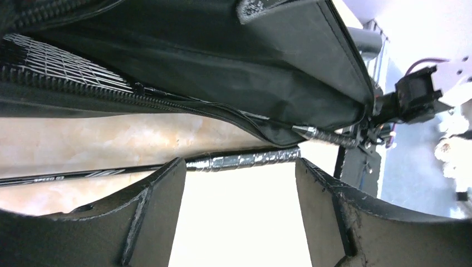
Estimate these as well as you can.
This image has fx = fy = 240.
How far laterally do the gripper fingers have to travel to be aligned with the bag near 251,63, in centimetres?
1.0 right
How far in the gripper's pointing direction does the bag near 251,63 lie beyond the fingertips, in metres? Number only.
0.110
